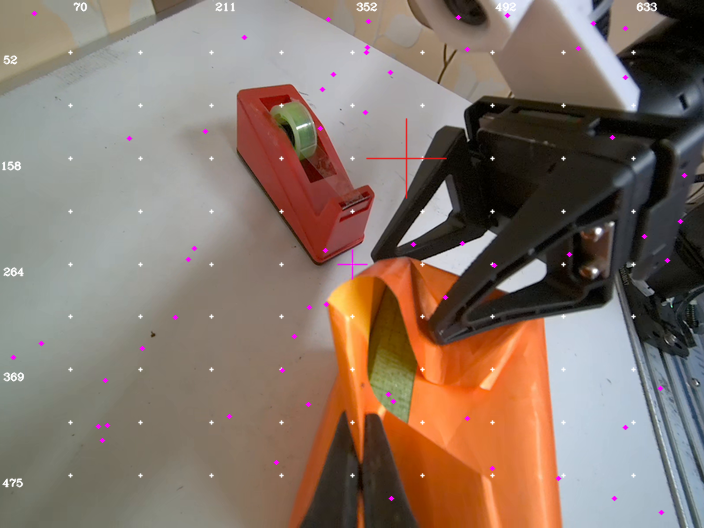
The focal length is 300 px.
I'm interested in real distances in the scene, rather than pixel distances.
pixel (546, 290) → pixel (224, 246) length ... 240mm
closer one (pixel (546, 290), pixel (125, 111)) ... pixel (546, 290)
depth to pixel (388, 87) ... 483mm
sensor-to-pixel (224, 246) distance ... 261mm
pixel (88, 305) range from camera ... 210mm
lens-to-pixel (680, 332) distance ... 369mm
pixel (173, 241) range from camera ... 250mm
